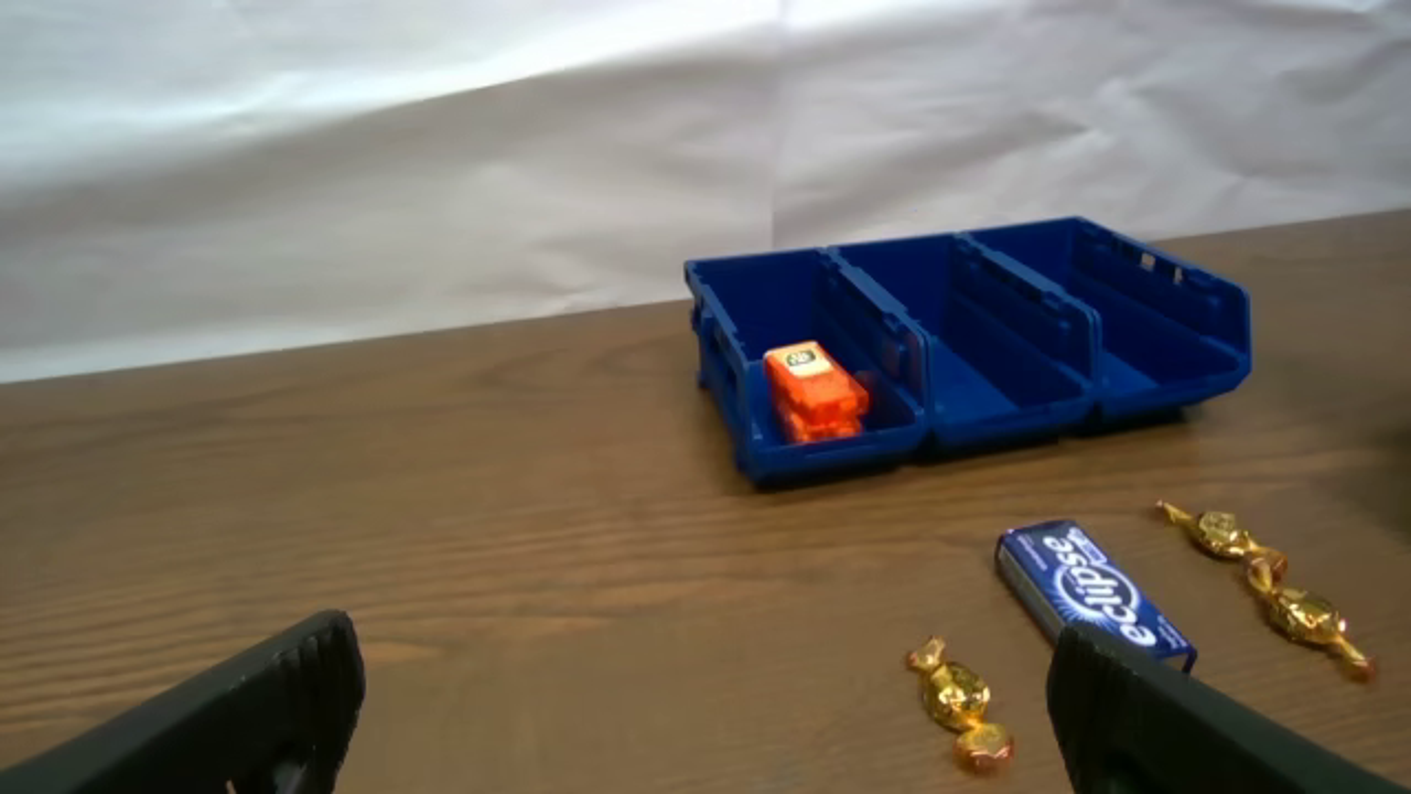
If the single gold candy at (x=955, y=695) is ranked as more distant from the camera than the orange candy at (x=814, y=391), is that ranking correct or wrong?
wrong

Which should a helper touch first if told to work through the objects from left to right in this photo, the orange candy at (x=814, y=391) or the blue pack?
the orange candy

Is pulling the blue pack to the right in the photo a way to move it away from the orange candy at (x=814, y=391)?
yes

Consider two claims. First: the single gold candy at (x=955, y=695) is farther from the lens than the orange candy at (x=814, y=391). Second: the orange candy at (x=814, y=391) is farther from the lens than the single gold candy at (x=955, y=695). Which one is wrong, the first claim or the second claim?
the first claim

